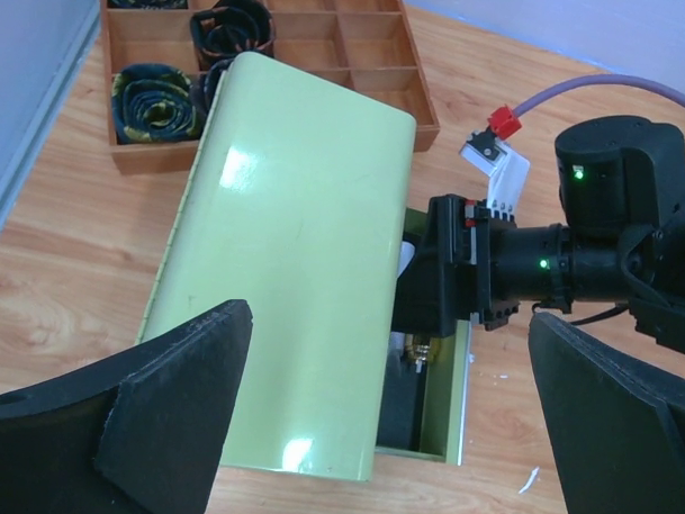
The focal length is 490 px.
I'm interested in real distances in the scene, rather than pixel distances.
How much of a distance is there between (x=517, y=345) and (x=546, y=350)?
430 mm

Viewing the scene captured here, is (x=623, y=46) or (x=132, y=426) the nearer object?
(x=132, y=426)

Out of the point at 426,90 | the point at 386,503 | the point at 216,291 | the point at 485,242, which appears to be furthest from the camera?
the point at 426,90

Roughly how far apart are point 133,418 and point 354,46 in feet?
2.01

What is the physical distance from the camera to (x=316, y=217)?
336mm

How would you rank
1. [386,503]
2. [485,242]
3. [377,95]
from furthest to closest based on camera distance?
[377,95]
[386,503]
[485,242]

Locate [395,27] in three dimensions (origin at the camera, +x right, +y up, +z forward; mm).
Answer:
(68, 292, 614)

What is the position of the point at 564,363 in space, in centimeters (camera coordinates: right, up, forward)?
(5.4, -2.6, 11.4)

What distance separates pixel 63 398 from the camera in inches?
3.12

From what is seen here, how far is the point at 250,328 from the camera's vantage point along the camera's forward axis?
0.521ft

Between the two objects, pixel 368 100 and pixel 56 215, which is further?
pixel 56 215

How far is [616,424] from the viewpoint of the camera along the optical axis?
3.42 inches

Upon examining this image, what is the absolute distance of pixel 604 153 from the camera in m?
0.26

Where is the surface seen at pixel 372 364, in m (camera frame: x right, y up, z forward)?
(0.021, -0.070, 0.317)

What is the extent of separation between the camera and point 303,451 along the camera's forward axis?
28.7cm

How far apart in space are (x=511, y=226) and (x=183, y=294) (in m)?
0.24

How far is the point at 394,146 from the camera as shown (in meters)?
0.37

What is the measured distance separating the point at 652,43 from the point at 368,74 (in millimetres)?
421

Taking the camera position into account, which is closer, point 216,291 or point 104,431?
point 104,431

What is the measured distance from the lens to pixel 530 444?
0.49 m

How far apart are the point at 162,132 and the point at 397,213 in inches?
10.92

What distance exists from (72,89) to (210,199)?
0.34m

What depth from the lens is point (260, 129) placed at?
34.4 cm
